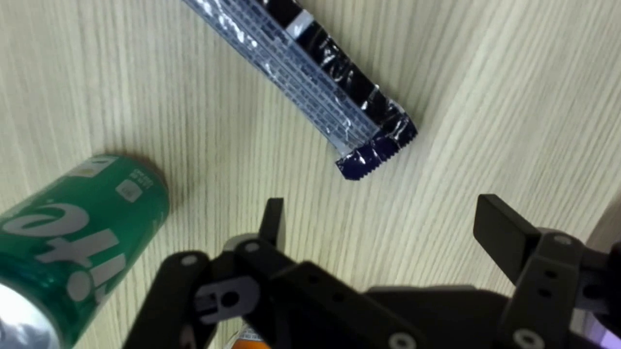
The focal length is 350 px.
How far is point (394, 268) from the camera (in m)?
0.24
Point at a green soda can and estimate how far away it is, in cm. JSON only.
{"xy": [88, 237], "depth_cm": 14.4}
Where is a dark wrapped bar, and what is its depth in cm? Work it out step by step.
Position in the image: (301, 68)
Edge pixels: (278, 87), (331, 38)
Size in pixels = √((331 − 278)² + (87 − 38)²) = 72 px
Actual size ≈ 3.4 cm
Depth = focal length × actual size / size in pixels = 350 × 3.4 / 72 = 16.5 cm
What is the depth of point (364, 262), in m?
0.24
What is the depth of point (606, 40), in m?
0.18
